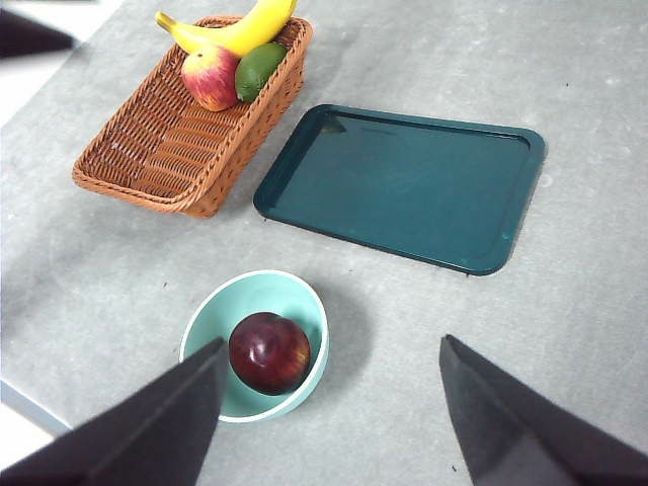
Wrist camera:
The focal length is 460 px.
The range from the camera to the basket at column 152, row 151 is 58.2 cm.
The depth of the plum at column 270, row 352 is 33.8 cm.
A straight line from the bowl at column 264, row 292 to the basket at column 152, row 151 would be 29.6 cm long.
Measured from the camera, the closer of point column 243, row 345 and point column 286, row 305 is point column 243, row 345.
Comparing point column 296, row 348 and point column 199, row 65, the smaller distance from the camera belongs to point column 296, row 348.
